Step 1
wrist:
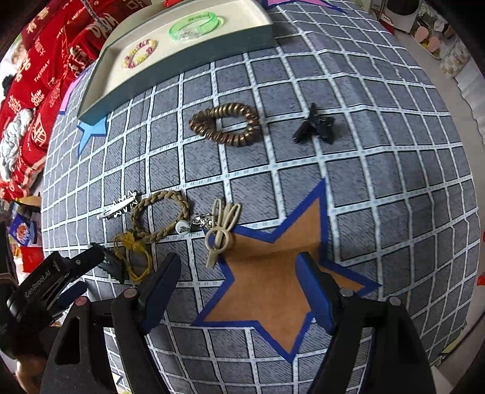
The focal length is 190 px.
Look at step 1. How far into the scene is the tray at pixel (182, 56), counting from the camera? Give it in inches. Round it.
Maybe 6 in.

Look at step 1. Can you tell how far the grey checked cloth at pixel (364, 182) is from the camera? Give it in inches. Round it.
That's 5 in.

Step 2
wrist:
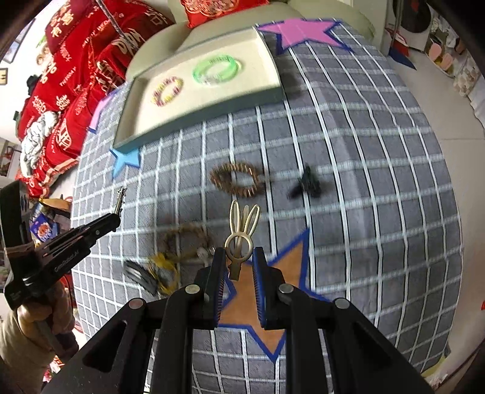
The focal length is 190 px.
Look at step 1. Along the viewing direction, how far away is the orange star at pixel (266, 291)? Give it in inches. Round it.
Somewhere near 5 in.

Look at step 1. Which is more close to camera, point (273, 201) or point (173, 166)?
Point (273, 201) is nearer.

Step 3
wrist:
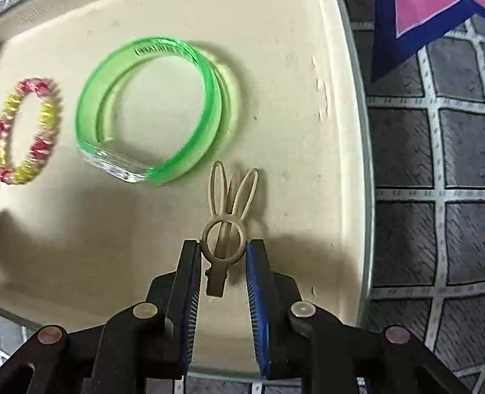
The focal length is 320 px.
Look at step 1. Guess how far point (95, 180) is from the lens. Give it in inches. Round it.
Looks like 8 in.

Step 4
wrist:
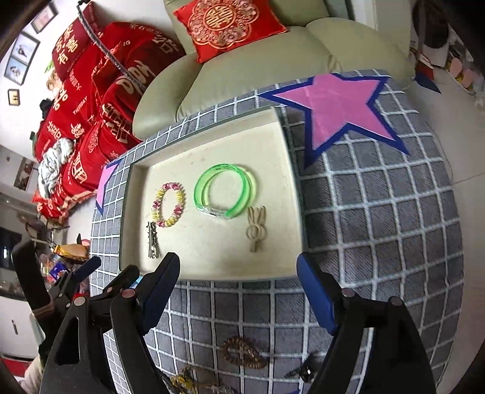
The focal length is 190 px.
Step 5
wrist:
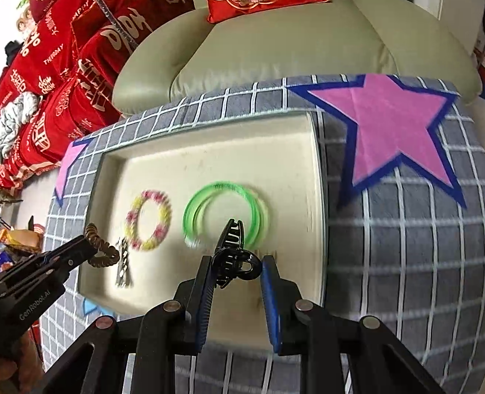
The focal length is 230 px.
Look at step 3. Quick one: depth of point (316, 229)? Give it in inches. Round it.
Point (316, 229) sits about 5 in away.

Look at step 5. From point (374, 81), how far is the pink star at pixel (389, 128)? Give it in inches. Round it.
Just about 3 in.

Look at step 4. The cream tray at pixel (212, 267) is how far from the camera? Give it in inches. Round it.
About 9 in.

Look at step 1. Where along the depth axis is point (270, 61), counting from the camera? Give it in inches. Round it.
That's 6 in.

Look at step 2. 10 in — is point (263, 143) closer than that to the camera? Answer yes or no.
Yes

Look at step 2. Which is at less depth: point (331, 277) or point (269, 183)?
point (331, 277)

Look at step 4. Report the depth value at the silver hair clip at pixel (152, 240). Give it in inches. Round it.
It's about 11 in away.

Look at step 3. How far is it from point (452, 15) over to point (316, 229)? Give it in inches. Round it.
Just about 6 in.

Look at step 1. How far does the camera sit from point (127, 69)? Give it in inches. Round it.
Its depth is about 8 in.

